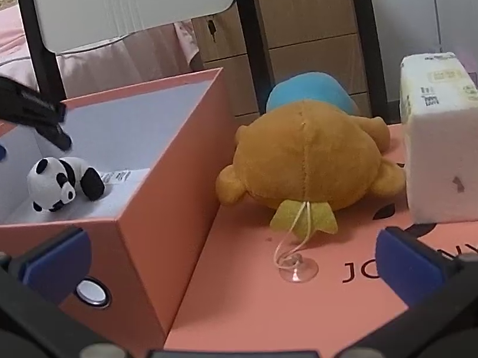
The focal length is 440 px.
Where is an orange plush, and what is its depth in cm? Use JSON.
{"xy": [303, 168], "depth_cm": 29.7}
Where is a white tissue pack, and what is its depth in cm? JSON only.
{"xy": [448, 141], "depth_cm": 26.3}
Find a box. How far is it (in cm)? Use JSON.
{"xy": [150, 218], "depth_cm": 26.2}
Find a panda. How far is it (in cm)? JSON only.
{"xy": [65, 182], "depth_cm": 49.6}
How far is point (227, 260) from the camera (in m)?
0.311
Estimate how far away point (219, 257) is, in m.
0.316
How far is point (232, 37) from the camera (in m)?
1.001
